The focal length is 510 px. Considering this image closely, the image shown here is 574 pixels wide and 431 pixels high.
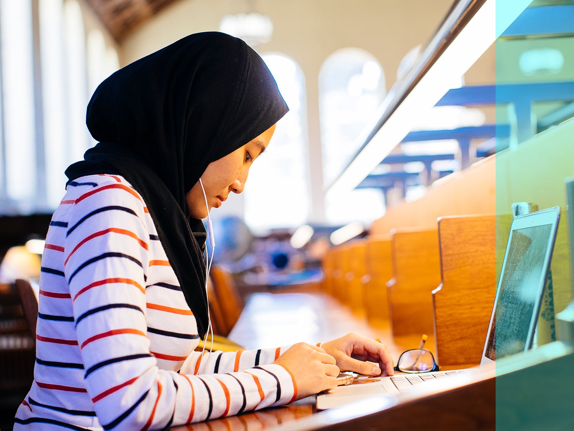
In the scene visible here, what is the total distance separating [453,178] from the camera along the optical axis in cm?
197

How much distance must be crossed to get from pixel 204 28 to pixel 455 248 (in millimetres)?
10857

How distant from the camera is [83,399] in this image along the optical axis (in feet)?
2.42

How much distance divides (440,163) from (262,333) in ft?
8.22

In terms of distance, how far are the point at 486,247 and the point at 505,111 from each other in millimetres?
1264

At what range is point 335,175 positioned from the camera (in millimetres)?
2906

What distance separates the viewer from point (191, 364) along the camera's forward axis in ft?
3.14

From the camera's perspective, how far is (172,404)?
635 mm

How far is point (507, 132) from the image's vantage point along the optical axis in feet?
7.55

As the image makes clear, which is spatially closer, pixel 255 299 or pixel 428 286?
pixel 428 286

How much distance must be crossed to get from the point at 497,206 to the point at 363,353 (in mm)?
691

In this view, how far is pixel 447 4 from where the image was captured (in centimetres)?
1105

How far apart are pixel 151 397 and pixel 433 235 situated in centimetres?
122

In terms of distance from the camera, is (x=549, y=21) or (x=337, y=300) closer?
(x=549, y=21)

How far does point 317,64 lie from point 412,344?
32.7 feet

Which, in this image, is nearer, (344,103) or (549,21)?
(549,21)

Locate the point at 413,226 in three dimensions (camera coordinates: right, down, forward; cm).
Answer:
(69, 6, 279)

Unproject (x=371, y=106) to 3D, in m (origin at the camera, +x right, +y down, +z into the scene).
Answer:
(1.79, -2.32, 10.91)

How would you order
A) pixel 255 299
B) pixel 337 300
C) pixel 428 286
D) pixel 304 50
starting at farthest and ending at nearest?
pixel 304 50
pixel 255 299
pixel 337 300
pixel 428 286

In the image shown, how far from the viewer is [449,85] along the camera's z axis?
4.15 feet

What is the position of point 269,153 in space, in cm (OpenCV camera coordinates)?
(-37, -130, 1084)

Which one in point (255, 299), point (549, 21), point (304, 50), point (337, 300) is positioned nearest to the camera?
point (549, 21)

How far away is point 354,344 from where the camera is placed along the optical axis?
3.08 feet
